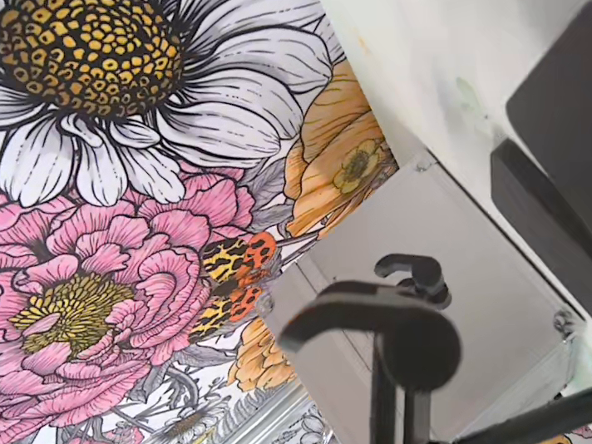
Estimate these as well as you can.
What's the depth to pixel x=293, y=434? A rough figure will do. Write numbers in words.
Eighty-eight centimetres
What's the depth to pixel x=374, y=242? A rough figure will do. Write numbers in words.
Thirty-eight centimetres
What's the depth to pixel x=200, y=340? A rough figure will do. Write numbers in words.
Sixty-three centimetres
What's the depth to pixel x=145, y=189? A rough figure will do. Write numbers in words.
Forty-three centimetres
